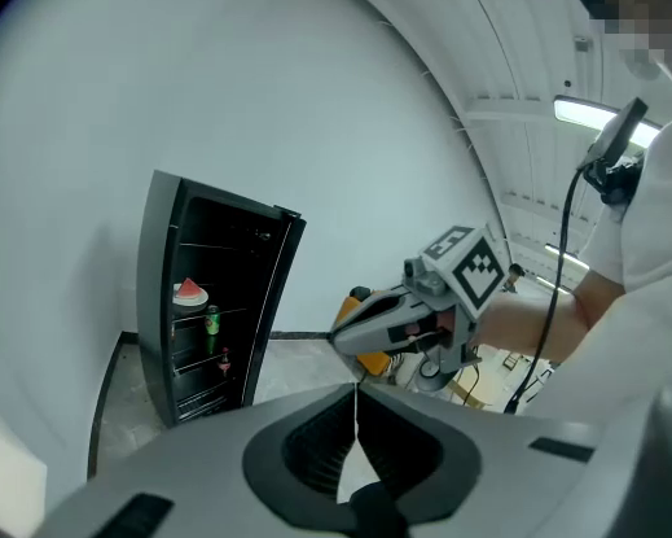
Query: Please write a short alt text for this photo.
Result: A wide-angle view from a gripper shows a black fridge holding a few items, with a person's arm and a second handheld gripper on the right.
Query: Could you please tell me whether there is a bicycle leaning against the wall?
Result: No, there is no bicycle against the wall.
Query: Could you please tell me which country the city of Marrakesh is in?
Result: Morocco
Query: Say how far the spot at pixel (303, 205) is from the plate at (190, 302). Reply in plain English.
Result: Around 95.5 centimeters.
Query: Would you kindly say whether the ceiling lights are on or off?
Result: They are on.
